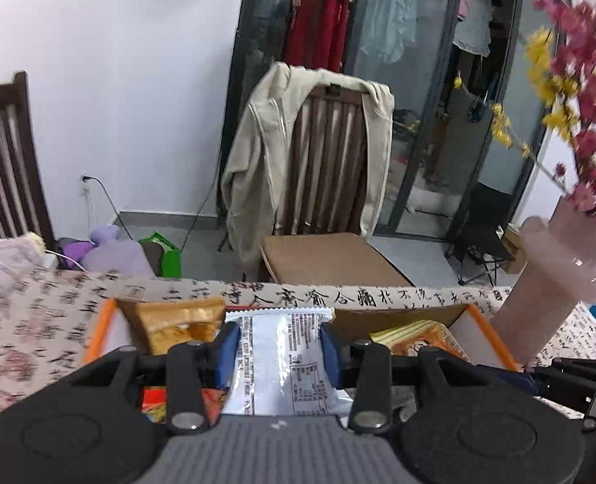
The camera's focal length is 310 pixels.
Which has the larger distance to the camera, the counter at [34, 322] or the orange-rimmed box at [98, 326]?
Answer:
the counter
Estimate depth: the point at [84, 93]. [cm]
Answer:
90.5 cm
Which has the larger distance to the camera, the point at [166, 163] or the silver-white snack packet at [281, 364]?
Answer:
the point at [166, 163]
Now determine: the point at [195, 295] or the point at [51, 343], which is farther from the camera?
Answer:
the point at [195, 295]
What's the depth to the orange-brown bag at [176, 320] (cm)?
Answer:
19.9 cm
